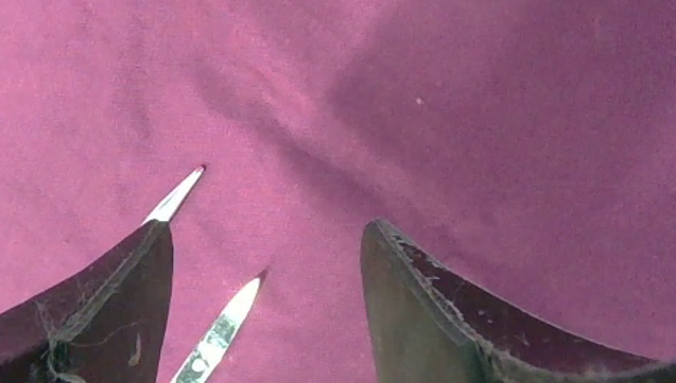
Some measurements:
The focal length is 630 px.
### The spot at pixel (324, 281): less than 17 centimeters from camera? Write 1 for yes and 0 for no.
0

### How far is the spot at pixel (595, 81) from where the picture was taken?
20.8 centimeters

### Estimate how far from the lens the spot at pixel (109, 208) is.
24.6 centimeters

